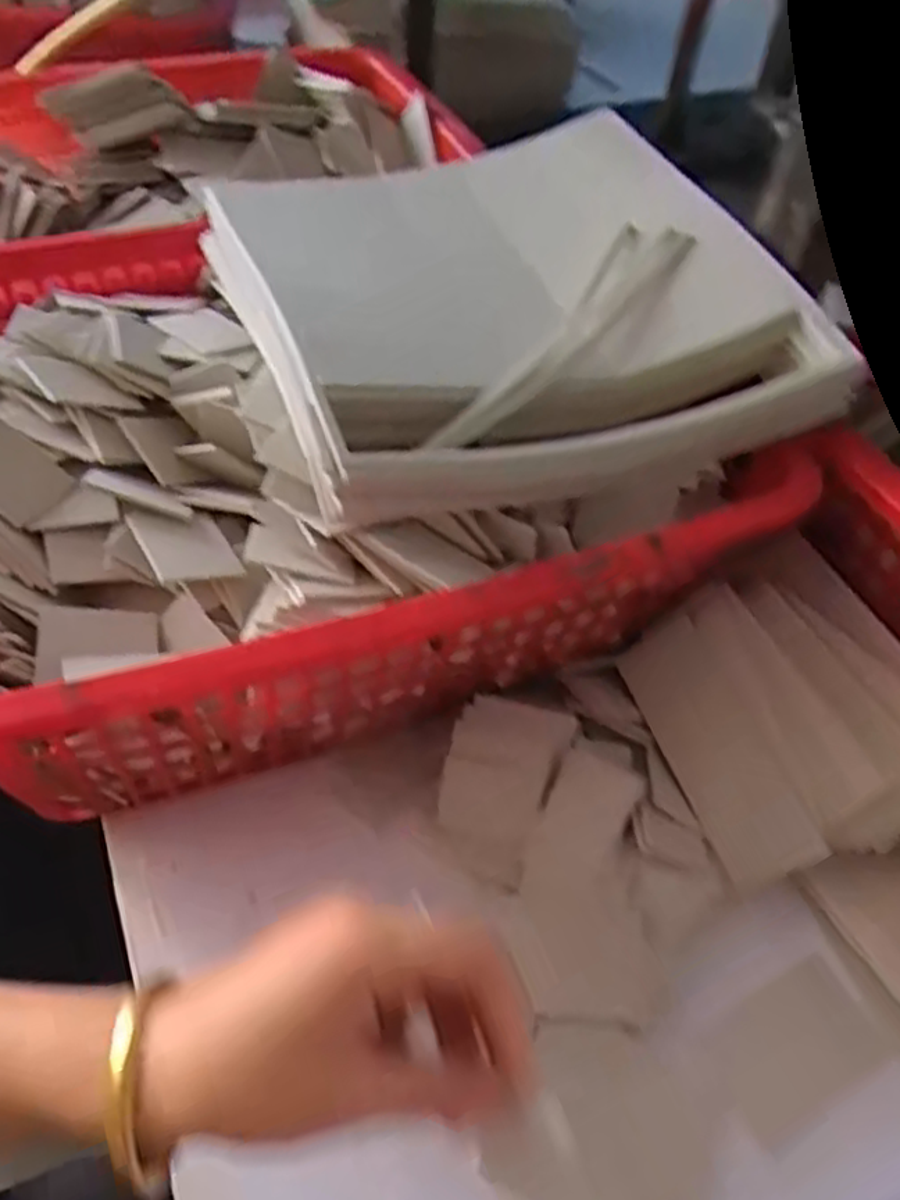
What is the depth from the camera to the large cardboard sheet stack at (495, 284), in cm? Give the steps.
Opposite edges: (290, 427), (835, 325)
Physical span parallel to the image plane ≈ 32.0 cm
Apparent span = sqrt((835 - 290)^2 + (427 - 325)^2) = 554 px
Focal length ≈ 860 px
Distance from the camera = focal length * physical span / apparent span = 860 * 32.0 / 554 = 49.7 cm
